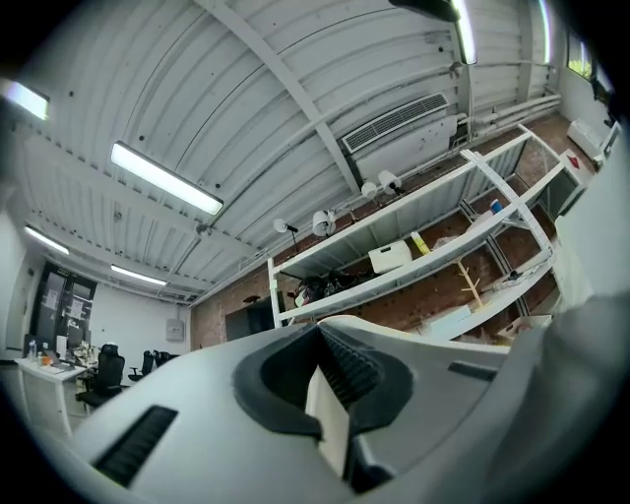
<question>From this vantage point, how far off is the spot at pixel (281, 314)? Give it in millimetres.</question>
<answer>approx. 1130 mm</answer>
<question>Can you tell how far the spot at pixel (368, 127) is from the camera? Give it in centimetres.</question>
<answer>approx. 110.7 cm</answer>
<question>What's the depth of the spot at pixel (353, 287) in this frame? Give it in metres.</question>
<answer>approx. 0.909 m</answer>
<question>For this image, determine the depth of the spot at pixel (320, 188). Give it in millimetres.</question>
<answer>approx. 1900 mm</answer>
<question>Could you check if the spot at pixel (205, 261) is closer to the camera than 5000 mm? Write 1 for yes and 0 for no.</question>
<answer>1</answer>
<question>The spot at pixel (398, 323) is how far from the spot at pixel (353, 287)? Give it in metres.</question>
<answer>approx. 0.750 m</answer>
